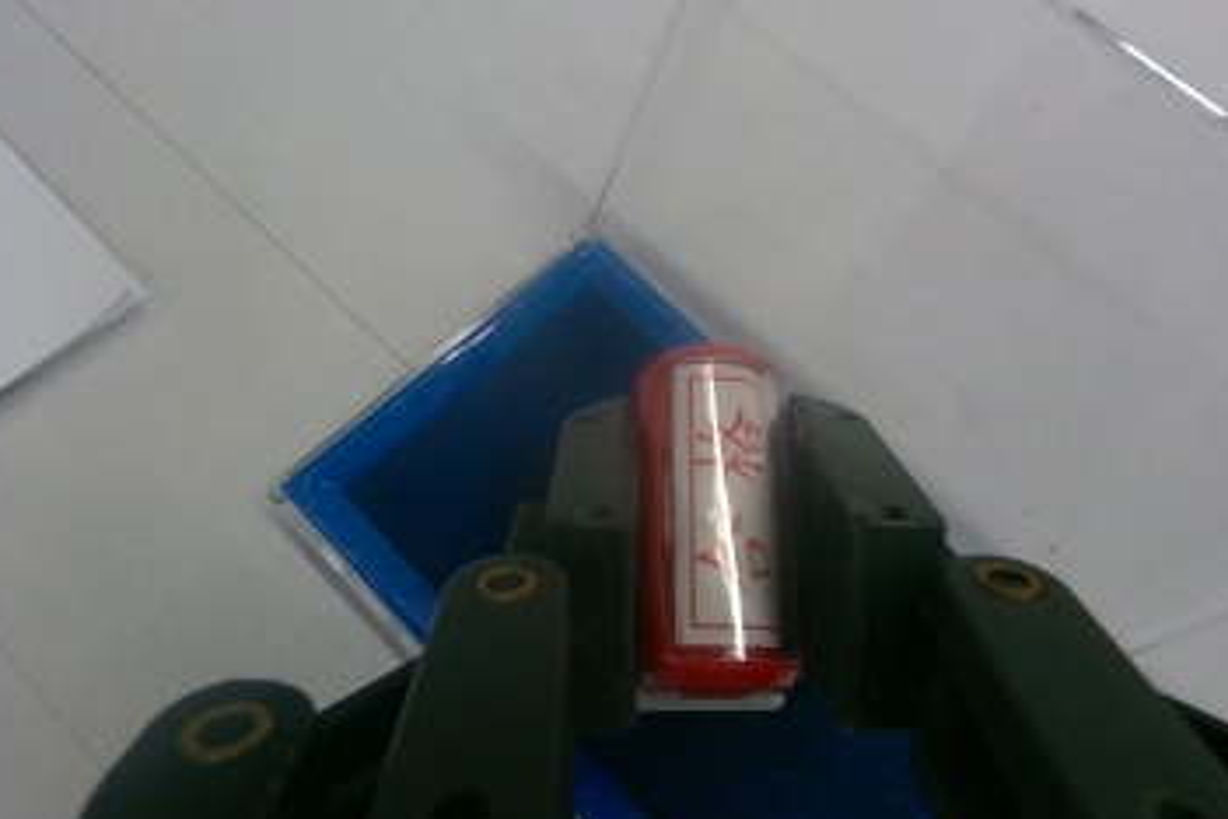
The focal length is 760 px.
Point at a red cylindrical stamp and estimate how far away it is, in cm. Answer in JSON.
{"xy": [708, 393], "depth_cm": 10.0}
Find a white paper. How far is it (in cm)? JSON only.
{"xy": [19, 285], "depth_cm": 16.5}
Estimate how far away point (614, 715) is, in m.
0.079
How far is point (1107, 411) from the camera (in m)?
0.183
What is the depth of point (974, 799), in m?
0.066
